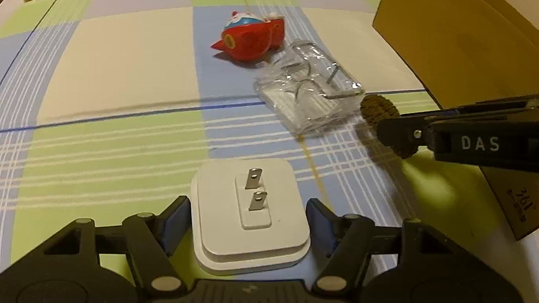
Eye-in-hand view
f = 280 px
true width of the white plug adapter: 5cm
